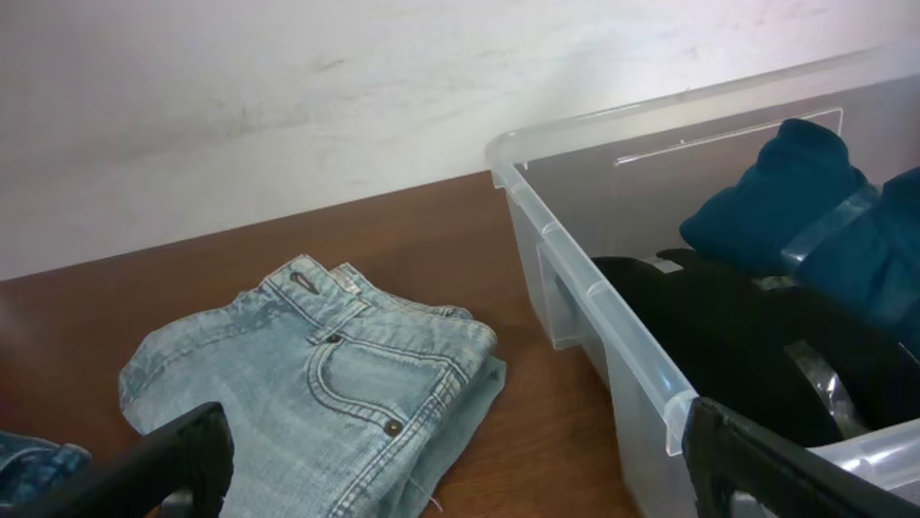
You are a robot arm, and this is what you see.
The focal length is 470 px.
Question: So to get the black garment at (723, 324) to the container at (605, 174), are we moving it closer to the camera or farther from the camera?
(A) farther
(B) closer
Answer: A

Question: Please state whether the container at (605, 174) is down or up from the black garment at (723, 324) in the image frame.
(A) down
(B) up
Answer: B

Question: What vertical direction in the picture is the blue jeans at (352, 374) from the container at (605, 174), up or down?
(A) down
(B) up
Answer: A

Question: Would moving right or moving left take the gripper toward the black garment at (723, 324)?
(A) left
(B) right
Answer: B

